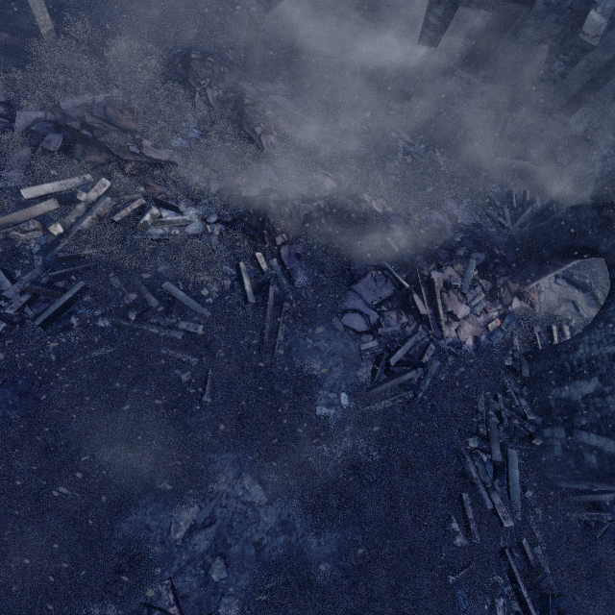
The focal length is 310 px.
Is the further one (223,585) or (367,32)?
(367,32)

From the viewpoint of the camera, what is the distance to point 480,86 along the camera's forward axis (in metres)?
11.3

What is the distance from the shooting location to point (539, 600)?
20.7ft

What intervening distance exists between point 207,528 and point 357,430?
3.40 m

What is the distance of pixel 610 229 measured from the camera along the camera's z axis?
795 centimetres

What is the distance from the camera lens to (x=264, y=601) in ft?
17.0

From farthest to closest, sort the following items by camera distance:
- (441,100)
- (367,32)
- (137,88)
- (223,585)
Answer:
(441,100), (367,32), (137,88), (223,585)

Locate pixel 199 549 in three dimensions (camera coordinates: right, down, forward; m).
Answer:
(-1.87, 4.18, 5.32)

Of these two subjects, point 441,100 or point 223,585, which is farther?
point 441,100

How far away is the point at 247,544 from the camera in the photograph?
5.57m

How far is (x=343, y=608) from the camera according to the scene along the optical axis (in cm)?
543

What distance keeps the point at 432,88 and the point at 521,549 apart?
47.1 ft

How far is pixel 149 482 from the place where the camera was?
17.0 feet

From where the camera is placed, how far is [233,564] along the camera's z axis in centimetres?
540

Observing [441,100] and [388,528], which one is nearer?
[388,528]

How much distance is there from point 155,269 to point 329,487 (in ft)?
20.1

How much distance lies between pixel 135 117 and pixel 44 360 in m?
6.97

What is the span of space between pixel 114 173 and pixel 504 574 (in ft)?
41.7

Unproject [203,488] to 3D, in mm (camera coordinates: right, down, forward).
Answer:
(-1947, 3383, 5742)

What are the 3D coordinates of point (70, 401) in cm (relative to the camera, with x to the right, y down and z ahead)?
(-416, 164, 539)

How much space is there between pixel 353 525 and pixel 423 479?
180 centimetres

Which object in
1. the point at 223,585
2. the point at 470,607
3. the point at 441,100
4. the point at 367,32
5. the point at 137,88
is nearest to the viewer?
the point at 223,585

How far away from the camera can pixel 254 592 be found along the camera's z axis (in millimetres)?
5238
